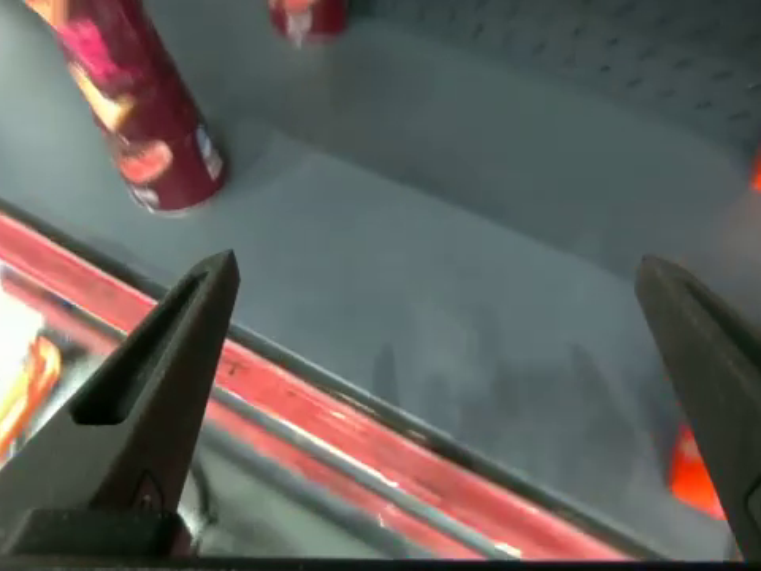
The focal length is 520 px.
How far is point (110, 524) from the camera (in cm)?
6.0
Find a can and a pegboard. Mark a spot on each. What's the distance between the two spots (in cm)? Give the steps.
Can: at (164, 151), depth ≈ 30.1 cm
Pegboard: at (714, 62), depth ≈ 33.6 cm
Difference in the image plane ≈ 35.2 cm
Depth difference = 33.6 - 30.1 = 3.5 cm
Straight-line distance = sqrt(difference in the image plane^2 + depth difference^2) = sqrt(35.2^2 + 3.5^2) = 35.4 cm
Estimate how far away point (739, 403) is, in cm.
8.4
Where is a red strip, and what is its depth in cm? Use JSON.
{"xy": [520, 525], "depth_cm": 26.5}
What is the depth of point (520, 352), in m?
0.295
